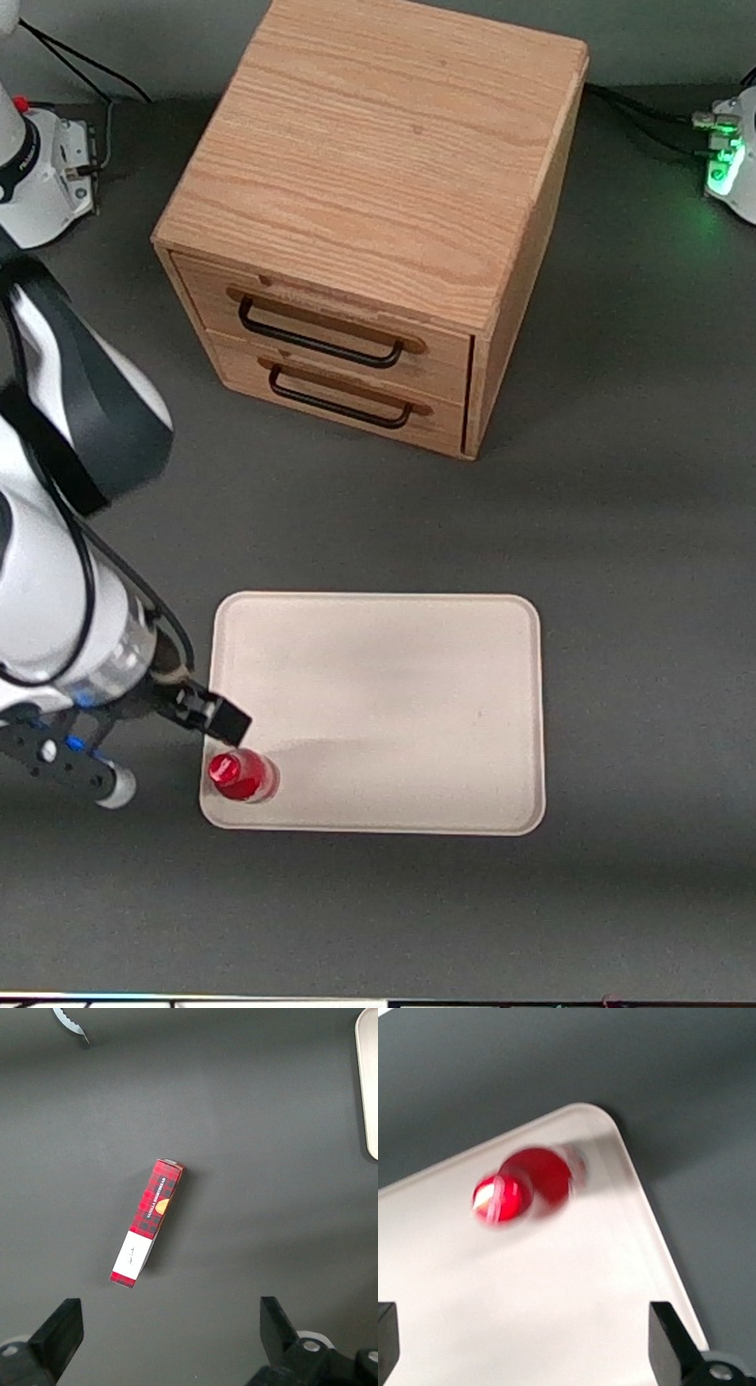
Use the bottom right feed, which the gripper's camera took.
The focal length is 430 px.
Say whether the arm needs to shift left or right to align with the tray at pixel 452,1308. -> left
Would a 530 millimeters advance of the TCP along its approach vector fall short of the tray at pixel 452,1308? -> No.
